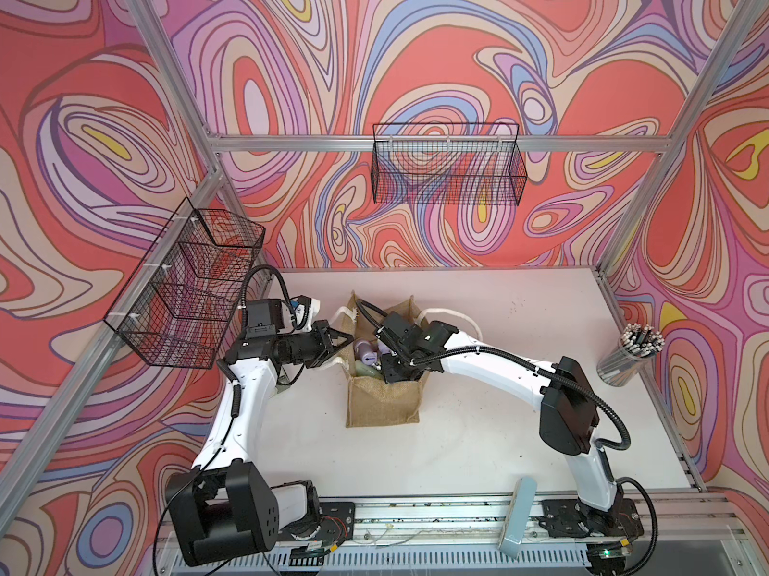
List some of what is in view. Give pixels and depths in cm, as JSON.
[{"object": "small green white device", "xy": [278, 388], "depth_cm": 92.2}, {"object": "grey blue bar", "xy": [523, 504], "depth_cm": 73.2}, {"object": "cup of pens", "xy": [637, 345], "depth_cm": 82.3}]
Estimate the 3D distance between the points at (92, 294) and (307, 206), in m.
0.589
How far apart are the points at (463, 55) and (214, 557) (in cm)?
99.0
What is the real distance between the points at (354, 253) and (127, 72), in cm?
69.0
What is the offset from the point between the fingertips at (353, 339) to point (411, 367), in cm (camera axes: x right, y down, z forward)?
13.2, 3.3, -16.1
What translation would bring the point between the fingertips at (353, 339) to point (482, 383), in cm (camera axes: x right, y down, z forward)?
25.1, 5.2, -20.0
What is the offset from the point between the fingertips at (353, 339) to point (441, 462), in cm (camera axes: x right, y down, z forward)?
19.8, 29.8, 5.5
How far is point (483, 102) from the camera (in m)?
0.863
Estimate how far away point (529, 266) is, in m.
1.257
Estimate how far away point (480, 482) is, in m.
0.798
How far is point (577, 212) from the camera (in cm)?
110.1
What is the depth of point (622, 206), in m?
1.077
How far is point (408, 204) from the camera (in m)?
1.073
